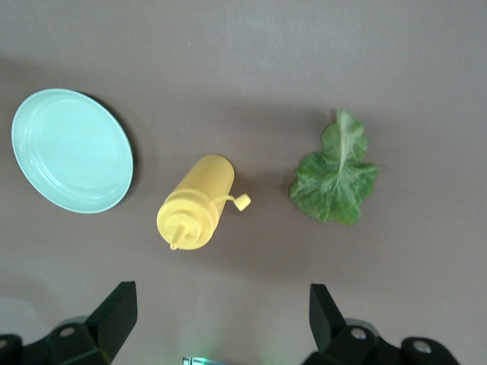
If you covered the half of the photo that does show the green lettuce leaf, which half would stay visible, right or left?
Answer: Left
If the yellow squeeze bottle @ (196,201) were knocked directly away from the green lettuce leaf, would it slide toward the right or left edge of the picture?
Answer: Left
